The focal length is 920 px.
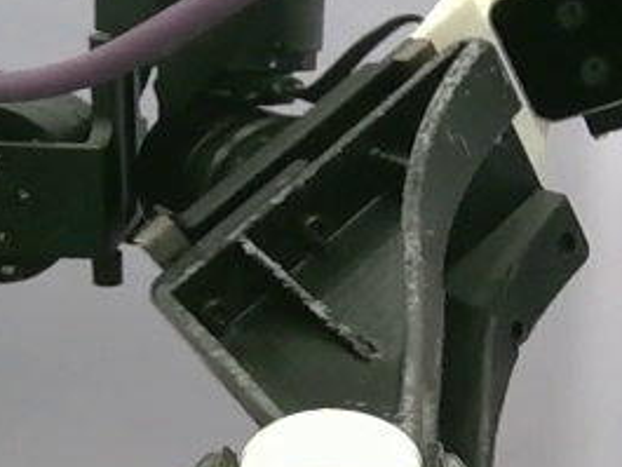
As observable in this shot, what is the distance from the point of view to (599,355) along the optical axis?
82.5cm

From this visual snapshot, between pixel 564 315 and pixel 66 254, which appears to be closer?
pixel 66 254

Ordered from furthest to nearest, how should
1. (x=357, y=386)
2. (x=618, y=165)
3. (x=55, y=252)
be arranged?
(x=618, y=165) → (x=55, y=252) → (x=357, y=386)

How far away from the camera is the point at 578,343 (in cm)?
84.6

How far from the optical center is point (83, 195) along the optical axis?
0.29 meters

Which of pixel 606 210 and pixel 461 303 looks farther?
pixel 606 210

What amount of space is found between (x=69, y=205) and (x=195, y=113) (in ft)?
0.16

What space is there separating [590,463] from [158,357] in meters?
0.42

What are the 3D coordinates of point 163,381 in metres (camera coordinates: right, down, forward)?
(-0.146, 0.147, 0.910)

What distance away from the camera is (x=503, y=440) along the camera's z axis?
35.53 inches

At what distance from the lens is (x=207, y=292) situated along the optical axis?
216 mm

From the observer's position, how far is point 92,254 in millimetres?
294

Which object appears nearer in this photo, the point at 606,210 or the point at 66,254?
the point at 66,254

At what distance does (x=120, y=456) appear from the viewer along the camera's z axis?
2.994 ft

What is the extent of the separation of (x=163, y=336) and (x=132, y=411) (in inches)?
3.26

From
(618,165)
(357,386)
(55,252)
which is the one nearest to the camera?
(357,386)

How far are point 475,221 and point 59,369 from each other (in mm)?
680

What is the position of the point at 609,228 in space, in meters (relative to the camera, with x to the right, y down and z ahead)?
(0.272, -0.004, 0.834)

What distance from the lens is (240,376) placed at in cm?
21.0

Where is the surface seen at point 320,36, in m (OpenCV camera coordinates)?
(0.003, -0.063, 0.311)

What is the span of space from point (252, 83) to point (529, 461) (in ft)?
2.22

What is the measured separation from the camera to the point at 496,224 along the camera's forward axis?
9.50 inches
